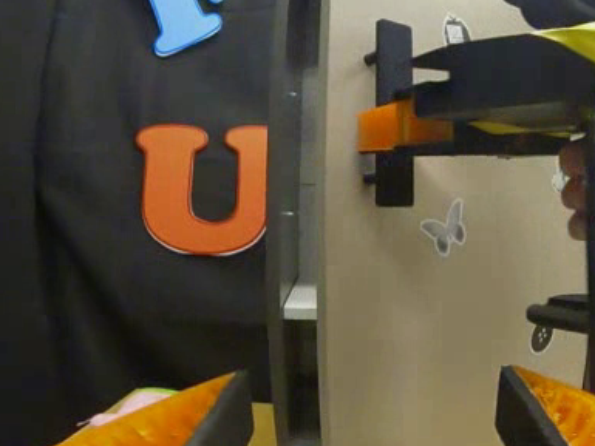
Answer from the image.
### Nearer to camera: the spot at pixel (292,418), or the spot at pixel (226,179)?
I'd say the spot at pixel (292,418).

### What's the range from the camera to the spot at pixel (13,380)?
Estimated at 85.2cm.

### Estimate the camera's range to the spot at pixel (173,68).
About 99.2cm.

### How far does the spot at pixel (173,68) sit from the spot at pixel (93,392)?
It's about 82.8cm.

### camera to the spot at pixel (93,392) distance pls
I'd say 99.3cm.

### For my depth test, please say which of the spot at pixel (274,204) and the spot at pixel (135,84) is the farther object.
The spot at pixel (135,84) is deeper.

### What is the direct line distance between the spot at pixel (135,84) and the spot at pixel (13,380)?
Roughly 75.7cm in a straight line.

